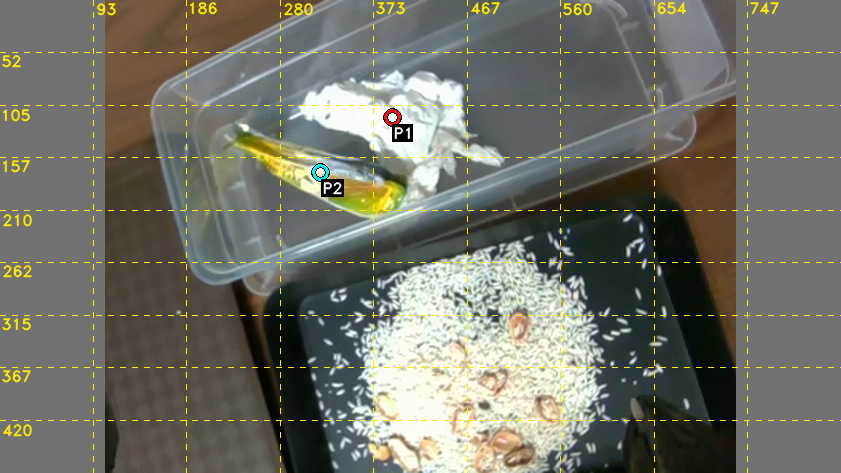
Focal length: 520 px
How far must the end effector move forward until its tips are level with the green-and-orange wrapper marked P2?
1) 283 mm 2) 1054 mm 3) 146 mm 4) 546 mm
1

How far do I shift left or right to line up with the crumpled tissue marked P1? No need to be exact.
right 18 mm

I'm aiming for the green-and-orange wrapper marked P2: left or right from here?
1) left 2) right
1

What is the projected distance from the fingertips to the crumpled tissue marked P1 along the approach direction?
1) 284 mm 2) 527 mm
1

